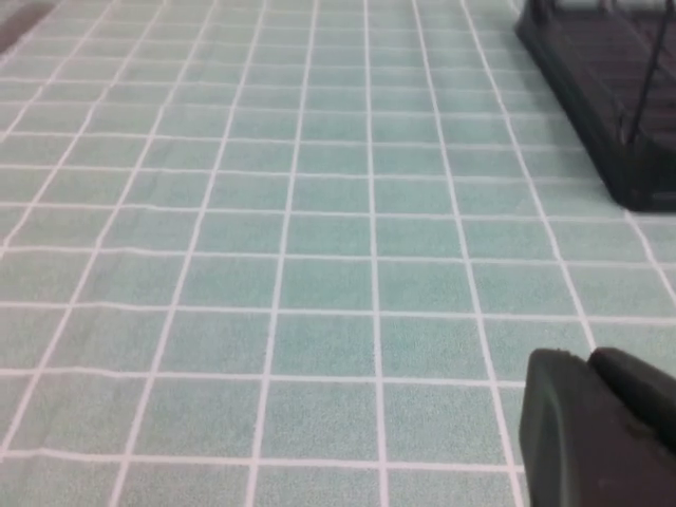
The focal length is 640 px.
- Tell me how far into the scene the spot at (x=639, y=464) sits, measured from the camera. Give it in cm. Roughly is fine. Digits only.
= 5
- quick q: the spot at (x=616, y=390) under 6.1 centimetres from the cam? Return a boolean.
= False
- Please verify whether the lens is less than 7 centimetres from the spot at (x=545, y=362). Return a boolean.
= False
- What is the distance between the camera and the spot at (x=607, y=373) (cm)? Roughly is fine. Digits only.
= 10
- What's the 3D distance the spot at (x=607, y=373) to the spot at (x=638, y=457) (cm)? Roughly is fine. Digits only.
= 5
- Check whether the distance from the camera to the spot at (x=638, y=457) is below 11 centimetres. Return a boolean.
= True
